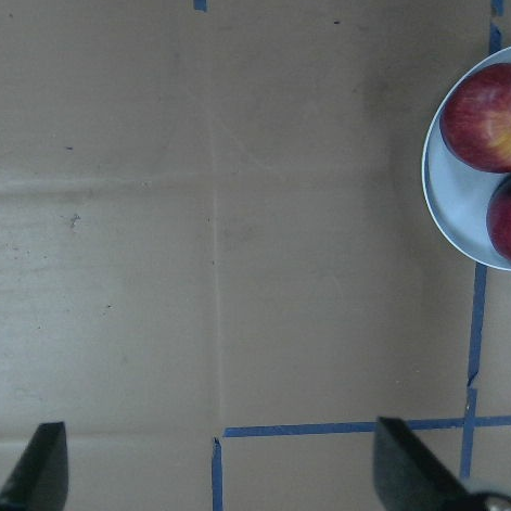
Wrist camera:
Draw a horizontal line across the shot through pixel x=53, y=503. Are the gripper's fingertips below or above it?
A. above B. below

A

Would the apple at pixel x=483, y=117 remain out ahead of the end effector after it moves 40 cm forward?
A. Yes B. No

B

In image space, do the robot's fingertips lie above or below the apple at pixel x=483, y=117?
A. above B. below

B

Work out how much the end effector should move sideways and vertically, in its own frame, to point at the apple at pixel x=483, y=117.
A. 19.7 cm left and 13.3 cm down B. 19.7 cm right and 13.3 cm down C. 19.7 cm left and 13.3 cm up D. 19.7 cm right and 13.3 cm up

D

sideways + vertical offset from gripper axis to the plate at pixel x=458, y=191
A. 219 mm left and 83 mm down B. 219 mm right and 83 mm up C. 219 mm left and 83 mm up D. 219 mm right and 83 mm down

B

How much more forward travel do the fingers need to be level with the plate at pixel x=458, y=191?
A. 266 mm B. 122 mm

A

